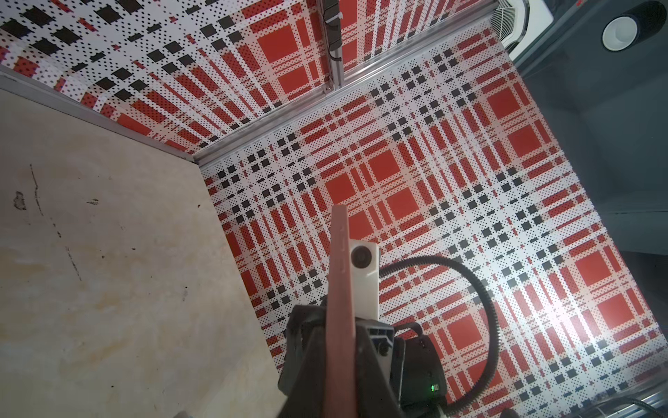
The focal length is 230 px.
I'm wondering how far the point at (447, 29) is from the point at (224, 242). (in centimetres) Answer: 82.2 centimetres
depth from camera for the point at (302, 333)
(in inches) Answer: 5.7 inches
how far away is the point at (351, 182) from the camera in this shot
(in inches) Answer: 26.8 inches
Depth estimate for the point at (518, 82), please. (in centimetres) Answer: 66.6 centimetres
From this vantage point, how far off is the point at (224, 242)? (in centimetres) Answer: 60.7 centimetres
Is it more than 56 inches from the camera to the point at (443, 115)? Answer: no
